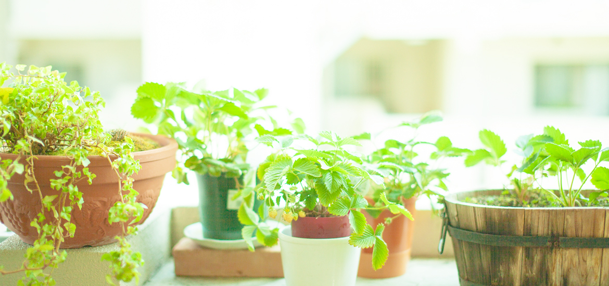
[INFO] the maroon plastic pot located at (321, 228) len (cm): 9.0
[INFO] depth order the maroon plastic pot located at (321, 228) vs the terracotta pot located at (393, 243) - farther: terracotta pot
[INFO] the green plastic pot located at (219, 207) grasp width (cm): 11.1
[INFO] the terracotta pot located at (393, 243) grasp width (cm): 11.3
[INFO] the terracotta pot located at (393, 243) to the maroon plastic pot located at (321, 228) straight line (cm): 19.2
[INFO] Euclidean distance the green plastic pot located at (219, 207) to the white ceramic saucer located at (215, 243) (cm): 6.7
